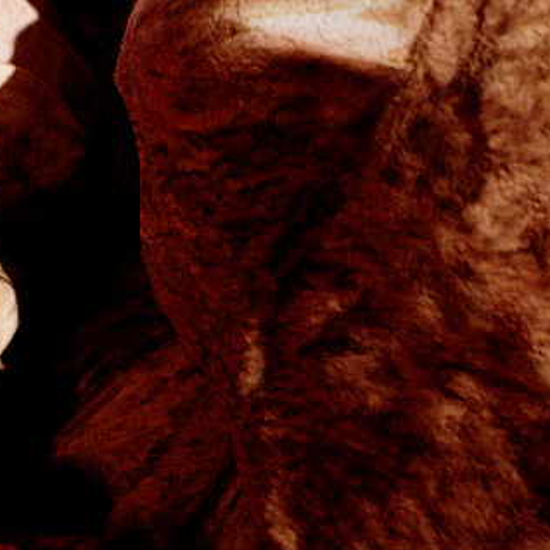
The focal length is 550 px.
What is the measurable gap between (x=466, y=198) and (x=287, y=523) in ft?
15.0

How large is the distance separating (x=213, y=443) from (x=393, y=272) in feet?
30.6

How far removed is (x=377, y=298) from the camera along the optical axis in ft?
15.7

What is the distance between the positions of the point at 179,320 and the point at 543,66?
224 inches

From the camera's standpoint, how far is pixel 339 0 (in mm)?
4590

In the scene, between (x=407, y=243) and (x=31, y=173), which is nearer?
(x=407, y=243)

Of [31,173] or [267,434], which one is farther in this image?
[31,173]

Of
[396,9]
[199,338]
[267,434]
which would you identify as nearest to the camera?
[396,9]

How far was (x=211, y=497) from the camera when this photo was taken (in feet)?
40.5

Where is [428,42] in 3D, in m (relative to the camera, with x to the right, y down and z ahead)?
(1.15, -1.76, 4.19)

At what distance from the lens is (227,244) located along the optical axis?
621cm

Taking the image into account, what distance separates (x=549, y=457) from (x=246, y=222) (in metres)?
3.44

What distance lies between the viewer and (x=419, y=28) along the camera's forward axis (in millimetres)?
4238

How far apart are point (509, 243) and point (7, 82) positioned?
432 inches

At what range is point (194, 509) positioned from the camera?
12.3m

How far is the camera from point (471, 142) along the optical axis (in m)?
4.01

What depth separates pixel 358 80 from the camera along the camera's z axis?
177 inches

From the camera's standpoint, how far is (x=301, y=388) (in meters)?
5.99

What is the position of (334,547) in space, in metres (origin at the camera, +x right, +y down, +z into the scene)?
(0.65, 3.01, 6.25)

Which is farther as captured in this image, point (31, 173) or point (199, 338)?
point (31, 173)

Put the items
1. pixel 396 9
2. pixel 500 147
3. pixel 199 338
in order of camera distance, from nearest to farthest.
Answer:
pixel 500 147, pixel 396 9, pixel 199 338

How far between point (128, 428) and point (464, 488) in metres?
9.87

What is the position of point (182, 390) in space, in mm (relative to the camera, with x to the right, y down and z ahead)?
(-2236, 2729, 13214)
